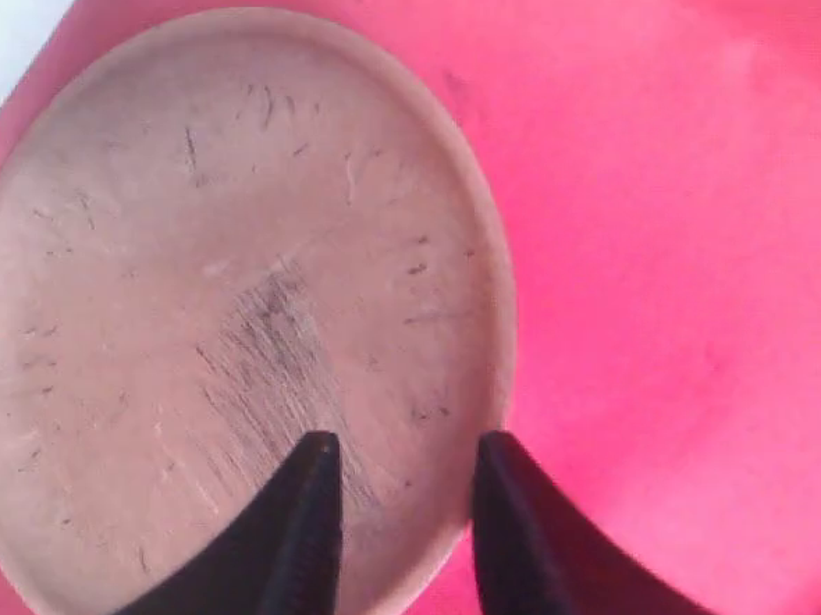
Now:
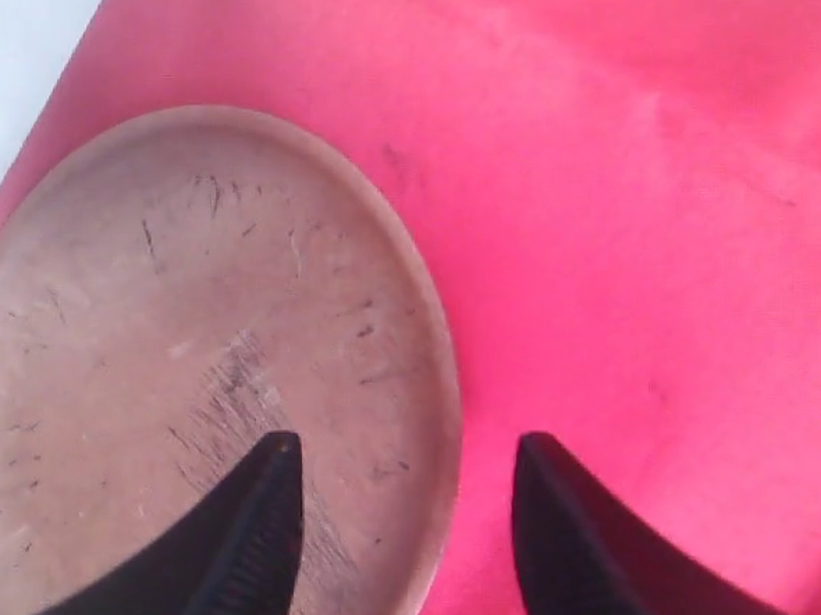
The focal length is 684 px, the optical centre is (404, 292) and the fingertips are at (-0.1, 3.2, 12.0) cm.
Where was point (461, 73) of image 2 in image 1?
[535, 5]
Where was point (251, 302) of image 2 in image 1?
[296, 226]
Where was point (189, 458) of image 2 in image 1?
[215, 380]
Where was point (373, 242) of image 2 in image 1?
[437, 175]
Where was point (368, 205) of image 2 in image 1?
[437, 134]
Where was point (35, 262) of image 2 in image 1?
[67, 160]
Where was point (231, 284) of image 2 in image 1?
[277, 205]
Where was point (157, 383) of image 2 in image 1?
[188, 300]
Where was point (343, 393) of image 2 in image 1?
[386, 331]
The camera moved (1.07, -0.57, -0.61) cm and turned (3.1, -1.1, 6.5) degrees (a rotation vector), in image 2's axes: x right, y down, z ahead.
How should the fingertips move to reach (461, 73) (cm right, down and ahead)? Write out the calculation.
Same point in image 1: (535, 5)
Lens distortion: small
With the camera's turn undone = (535, 5) rotated by (-3.1, 1.1, -6.5) degrees = (515, 33)
Shift in x = 515 - 461 = 54 px
Pixels from centre = 515 - 404 = 111 px
Depth = (focal length * move right - pixels from centre * move ahead) / shift = (684 * 1.07 - 111 * (-0.61)) / 54 = (731.88 - (-67.71)) / 54 = 799.59 / 54 = 14.8 cm
Right of the camera = (x - centre x) * depth / focal length = (461 - 404) * 14.8 / 684 = 1.2 cm
Down from the camera = (y - centre y) * depth / focal length = (73 - 292) * 14.8 / 684 = -4.7 cm
Offset = (right, down, depth) - fingertips = (1.2, -4.7, 14.8) - (-0.1, 3.2, 12.0) = (1.3, -7.9, 2.8) cm
Would closing now pinch that exact spot? no
